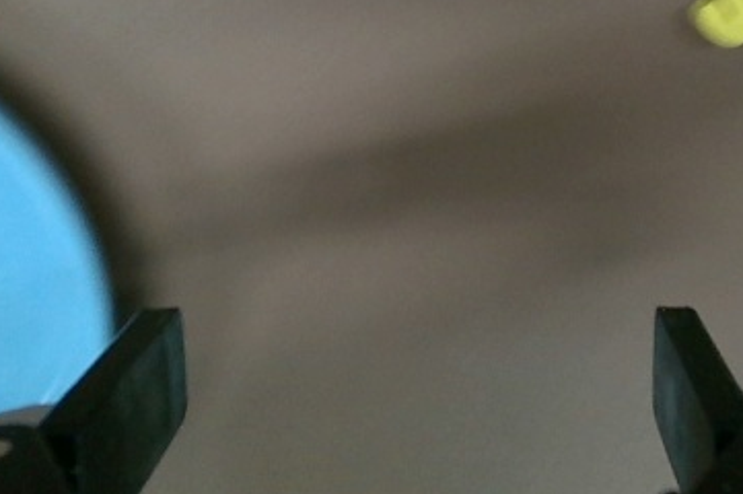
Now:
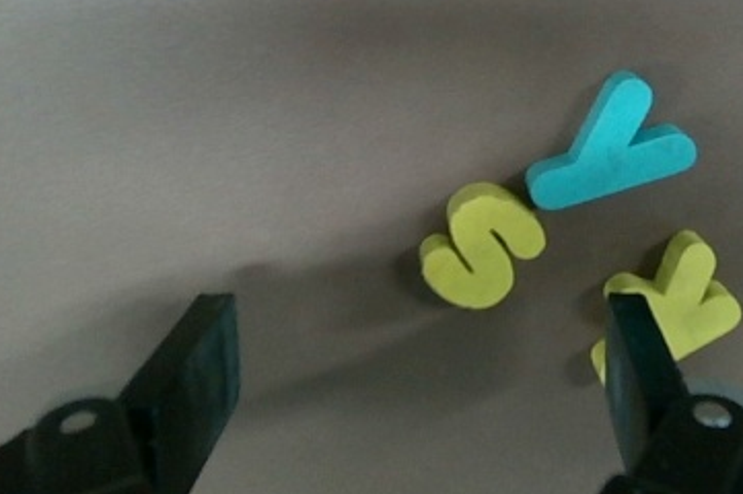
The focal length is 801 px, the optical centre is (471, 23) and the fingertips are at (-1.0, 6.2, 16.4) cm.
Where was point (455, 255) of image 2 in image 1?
[719, 10]
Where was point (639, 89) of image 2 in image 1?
out of view
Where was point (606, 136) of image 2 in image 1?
out of view
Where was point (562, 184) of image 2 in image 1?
out of view
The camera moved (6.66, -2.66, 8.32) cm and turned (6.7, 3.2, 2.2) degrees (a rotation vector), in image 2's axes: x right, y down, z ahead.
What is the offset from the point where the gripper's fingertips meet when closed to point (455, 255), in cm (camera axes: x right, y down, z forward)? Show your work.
In image 1: (719, 10)
Lens distortion: small
Without the rotation = (719, 10) rotated by (-6.7, -3.2, -2.2) degrees = (673, 95)
Disparity in x = 673 - 455 = 218 px
Pixels from centre = 673 - 471 = 202 px
Depth = (focal length × move right - pixels from centre × move ahead) / disparity = (801 × 6.66 - 202 × 8.32) / 218 = (5334.66 - 1680.64) / 218 = 3654.02 / 218 = 16.8 cm
Right of the camera = (x - centre x) × depth / focal length = (455 - 471) × 16.8 / 801 = -0.3 cm
Down from the camera = (y - centre y) × depth / focal length = (255 - 23) × 16.8 / 801 = 4.9 cm
Offset = (right, down, depth) - fingertips = (-0.3, 4.9, 16.8) - (-1.0, 6.2, 16.4) = (0.7, -1.3, 0.4) cm
If I closed now, would that point be between the fingertips? maybe
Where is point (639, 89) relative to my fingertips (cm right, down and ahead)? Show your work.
In image 1: out of view, so can't triangulate
Depth ≈ 16.2 cm
Right of the camera = (x - centre x) × depth / focal length = (639 - 471) × 16.2 / 801 = 3.4 cm
Down from the camera = (y - centre y) × depth / focal length = (89 - 23) × 16.2 / 801 = 1.3 cm
Offset = (right, down, depth) - fingertips = (3.4, 1.3, 16.2) - (-1.0, 6.2, 16.4) = (4.4, -4.9, -0.2) cm
If I closed now, would that point be between the fingertips? no
